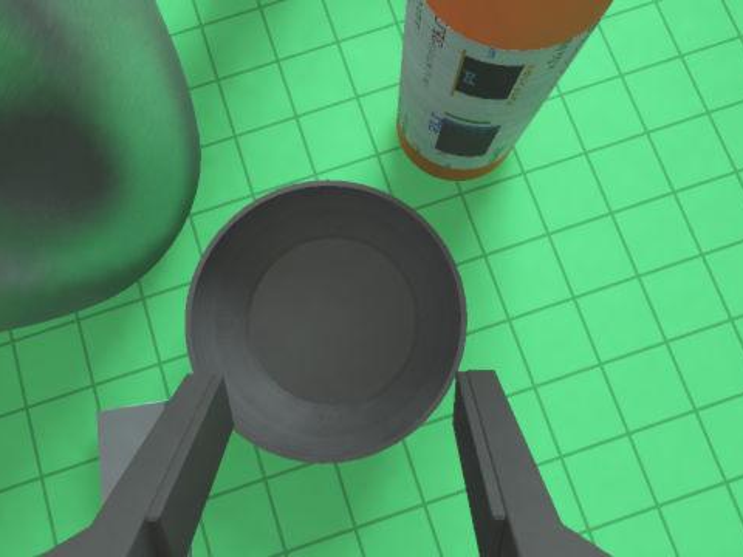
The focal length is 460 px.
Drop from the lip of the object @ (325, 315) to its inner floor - 2.8 cm
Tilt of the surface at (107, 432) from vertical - 90 degrees
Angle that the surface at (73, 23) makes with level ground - 89 degrees
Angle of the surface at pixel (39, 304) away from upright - 8 degrees
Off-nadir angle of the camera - 8 degrees
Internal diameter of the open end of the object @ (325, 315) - 10.0 cm
